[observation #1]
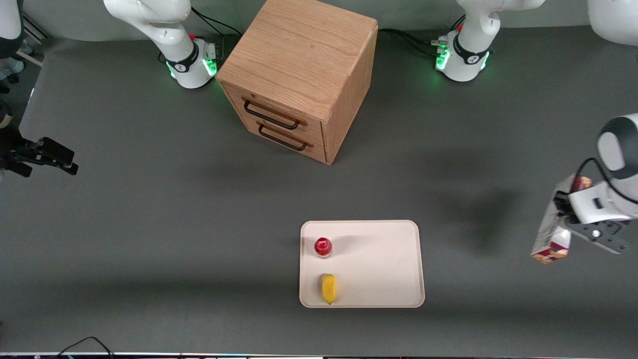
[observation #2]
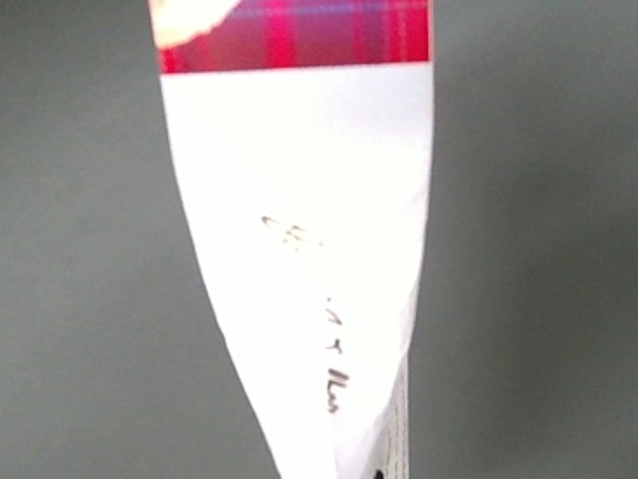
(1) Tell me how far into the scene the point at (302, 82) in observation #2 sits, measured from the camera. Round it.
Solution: Roughly 11 centimetres
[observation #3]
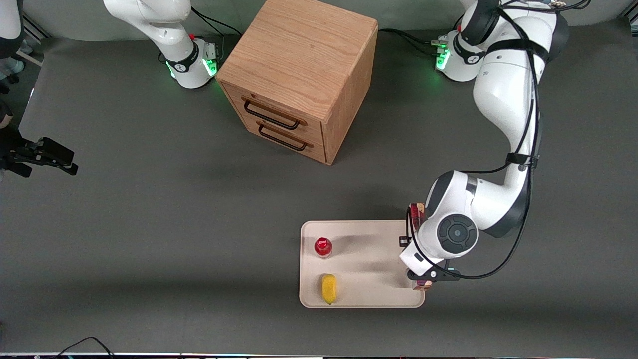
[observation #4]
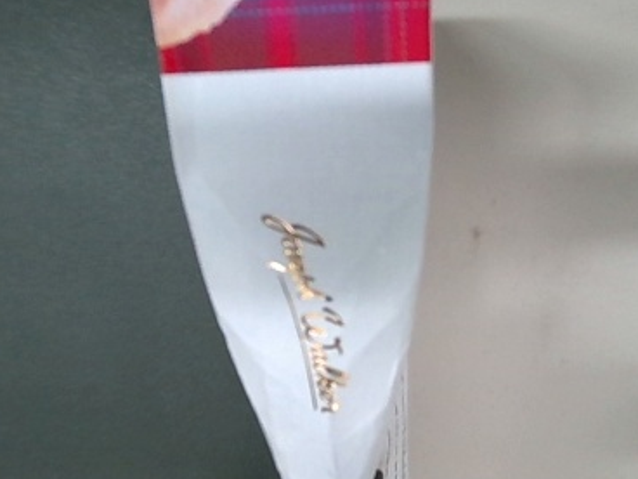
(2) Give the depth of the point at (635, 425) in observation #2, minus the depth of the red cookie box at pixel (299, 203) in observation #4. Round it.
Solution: 25 centimetres
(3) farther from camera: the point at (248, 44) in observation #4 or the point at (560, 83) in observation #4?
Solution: The point at (560, 83) in observation #4
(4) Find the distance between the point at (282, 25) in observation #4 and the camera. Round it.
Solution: Roughly 11 centimetres
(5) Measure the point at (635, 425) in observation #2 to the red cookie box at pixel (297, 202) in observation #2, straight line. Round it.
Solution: Roughly 33 centimetres
